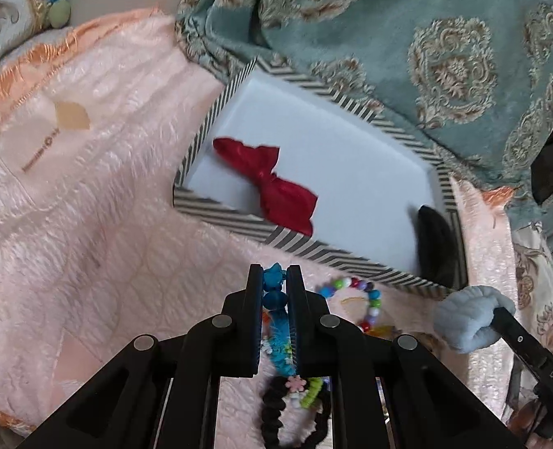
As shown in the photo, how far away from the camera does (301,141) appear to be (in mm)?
275

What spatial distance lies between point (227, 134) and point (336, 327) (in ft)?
0.70

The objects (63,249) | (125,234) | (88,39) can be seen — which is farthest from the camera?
(88,39)

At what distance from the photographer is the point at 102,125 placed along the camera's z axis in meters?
0.20

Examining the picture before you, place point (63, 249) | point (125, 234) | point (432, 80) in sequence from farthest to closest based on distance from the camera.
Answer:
point (432, 80) > point (125, 234) > point (63, 249)

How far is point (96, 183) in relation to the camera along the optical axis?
150 millimetres

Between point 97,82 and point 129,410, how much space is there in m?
0.33

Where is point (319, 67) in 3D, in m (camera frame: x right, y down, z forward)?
(0.069, -0.244, 0.338)

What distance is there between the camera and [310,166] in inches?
10.28

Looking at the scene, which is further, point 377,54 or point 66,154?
point 377,54

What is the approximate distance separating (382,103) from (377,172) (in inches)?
5.94

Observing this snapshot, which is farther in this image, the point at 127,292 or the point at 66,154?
the point at 66,154

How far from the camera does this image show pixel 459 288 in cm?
24.2

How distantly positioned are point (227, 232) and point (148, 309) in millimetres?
84

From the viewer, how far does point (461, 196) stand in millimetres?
349

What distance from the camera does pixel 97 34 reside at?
9.40 inches

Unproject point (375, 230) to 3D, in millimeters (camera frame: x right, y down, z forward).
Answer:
(106, 7, 257)

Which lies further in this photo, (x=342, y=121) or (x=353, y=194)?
(x=342, y=121)

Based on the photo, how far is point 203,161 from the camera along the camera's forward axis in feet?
0.71

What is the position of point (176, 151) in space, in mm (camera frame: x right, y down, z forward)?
(-91, -66, 211)

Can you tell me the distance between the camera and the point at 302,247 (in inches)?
7.50

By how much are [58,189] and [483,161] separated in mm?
684

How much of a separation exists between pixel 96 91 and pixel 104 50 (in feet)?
0.30
